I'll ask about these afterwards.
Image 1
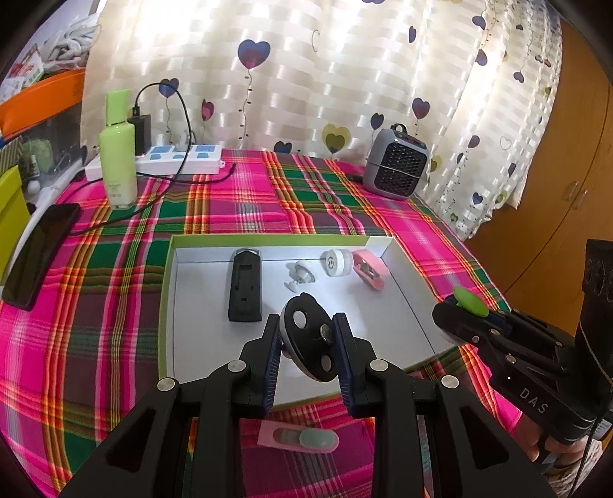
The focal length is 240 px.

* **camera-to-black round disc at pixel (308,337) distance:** 4.1in
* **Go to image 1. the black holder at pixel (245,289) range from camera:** 7.2in
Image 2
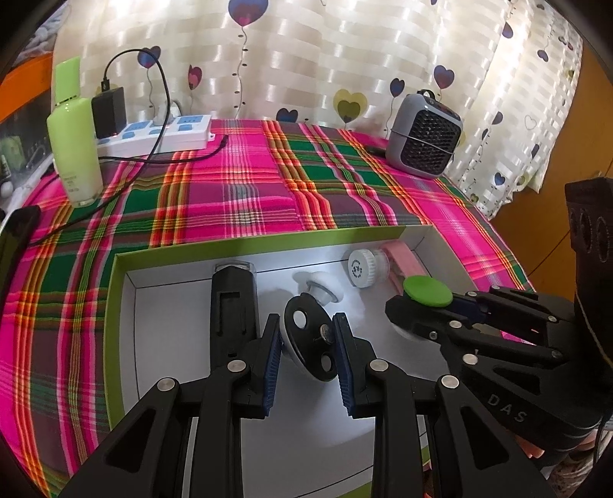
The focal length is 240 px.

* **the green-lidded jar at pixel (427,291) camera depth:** 5.1in
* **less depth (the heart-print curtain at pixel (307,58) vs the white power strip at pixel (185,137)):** The white power strip
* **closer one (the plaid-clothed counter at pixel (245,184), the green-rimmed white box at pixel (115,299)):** The green-rimmed white box
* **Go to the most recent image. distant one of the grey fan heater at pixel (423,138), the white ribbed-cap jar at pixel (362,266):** The grey fan heater
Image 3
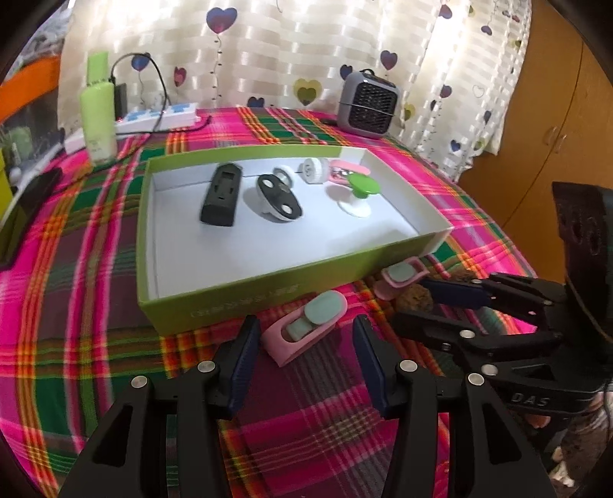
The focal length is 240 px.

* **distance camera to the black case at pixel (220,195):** 6.5in
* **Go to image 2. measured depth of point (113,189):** 7.1in
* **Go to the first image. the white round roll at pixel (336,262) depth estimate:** 9.0in
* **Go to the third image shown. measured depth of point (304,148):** 8.9in
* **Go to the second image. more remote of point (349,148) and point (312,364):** Point (349,148)
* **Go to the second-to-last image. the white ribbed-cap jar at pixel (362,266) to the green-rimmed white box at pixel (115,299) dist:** 6.0in
